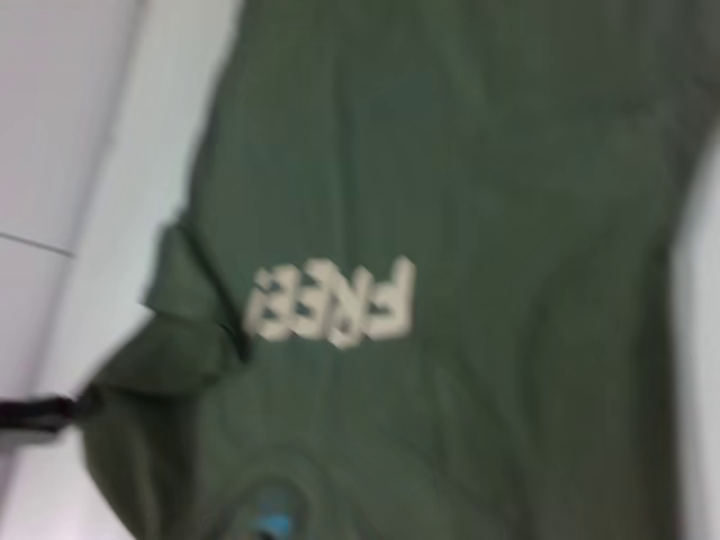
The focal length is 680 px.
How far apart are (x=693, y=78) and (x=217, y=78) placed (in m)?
0.512

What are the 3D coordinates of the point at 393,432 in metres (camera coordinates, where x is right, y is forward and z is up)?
(0.014, 0.378, -0.089)

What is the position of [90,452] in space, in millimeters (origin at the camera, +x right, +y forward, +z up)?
(-211, 525, -138)

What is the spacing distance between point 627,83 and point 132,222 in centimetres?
59.8

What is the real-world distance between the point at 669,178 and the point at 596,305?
62 millimetres

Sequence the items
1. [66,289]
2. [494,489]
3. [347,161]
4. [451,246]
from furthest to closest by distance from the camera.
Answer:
1. [66,289]
2. [347,161]
3. [451,246]
4. [494,489]

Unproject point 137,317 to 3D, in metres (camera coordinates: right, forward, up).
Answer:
(-0.231, 0.689, -0.046)

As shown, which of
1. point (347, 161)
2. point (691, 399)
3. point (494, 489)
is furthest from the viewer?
point (347, 161)

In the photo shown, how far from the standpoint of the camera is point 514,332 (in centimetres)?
33.2

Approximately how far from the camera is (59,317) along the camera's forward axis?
88.9cm

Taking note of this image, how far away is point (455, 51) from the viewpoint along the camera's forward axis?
42.9cm

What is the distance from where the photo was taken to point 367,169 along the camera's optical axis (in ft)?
1.519

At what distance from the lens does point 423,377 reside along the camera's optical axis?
0.370 m

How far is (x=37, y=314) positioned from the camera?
2.928ft

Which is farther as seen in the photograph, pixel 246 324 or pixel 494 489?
pixel 246 324

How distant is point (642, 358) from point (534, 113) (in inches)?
5.78

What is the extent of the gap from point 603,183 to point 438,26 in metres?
0.190

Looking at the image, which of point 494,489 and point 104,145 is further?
point 104,145

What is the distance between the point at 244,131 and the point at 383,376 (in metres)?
0.320

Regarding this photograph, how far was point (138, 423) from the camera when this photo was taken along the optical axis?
54.0 cm

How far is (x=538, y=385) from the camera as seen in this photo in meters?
0.314

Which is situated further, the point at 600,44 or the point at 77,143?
the point at 77,143

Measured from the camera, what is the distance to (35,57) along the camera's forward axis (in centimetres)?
89.1
